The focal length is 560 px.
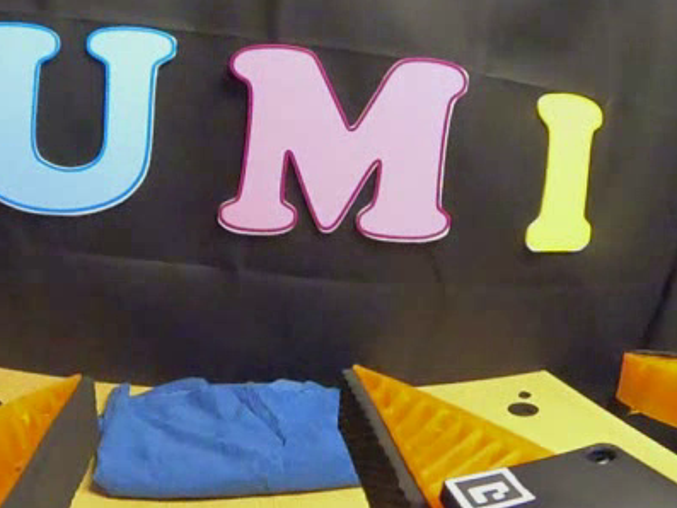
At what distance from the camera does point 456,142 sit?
0.842 meters

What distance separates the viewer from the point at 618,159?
0.954 m

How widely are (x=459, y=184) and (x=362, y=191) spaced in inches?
6.49

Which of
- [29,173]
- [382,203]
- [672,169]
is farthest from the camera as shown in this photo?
[672,169]

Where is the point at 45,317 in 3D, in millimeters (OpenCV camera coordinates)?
(-446, 132, 761)

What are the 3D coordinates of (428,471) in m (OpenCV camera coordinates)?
(0.021, 0.053, 0.108)

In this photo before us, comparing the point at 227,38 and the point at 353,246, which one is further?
the point at 353,246

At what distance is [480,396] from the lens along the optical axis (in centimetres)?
96.7

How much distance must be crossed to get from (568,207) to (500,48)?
0.345m

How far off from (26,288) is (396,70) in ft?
2.254

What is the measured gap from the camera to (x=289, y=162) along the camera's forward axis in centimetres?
78.2

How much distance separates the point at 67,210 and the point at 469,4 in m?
0.735

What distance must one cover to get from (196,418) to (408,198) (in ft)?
1.593

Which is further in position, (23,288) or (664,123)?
(664,123)

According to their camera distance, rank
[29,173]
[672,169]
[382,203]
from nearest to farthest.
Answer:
[29,173] → [382,203] → [672,169]

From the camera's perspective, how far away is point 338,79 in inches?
30.26

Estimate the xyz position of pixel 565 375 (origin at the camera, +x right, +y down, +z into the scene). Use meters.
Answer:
(0.497, 0.314, 1.088)

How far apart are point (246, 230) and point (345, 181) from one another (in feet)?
0.556

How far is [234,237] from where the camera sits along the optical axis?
79.8 cm

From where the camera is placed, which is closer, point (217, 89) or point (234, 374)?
point (217, 89)

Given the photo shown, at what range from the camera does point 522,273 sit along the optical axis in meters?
0.959

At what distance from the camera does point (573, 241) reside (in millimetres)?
972

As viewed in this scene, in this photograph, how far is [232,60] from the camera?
0.716 meters
